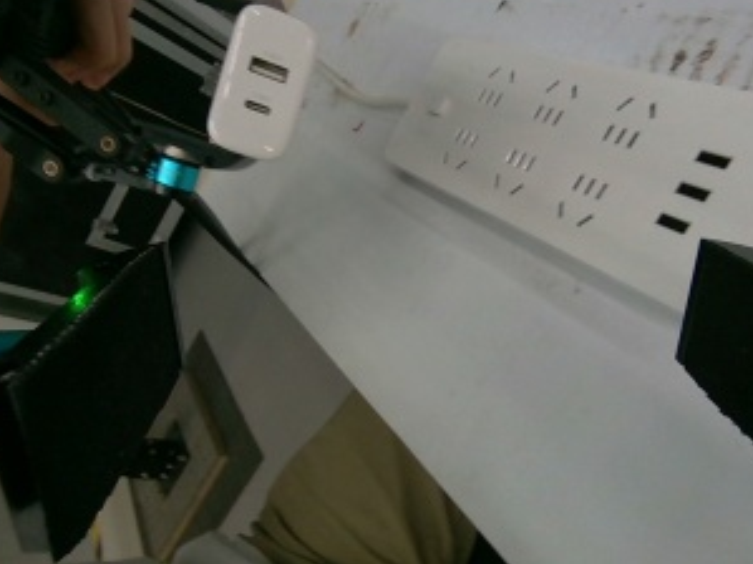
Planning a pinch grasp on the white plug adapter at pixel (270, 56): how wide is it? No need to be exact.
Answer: 26 millimetres
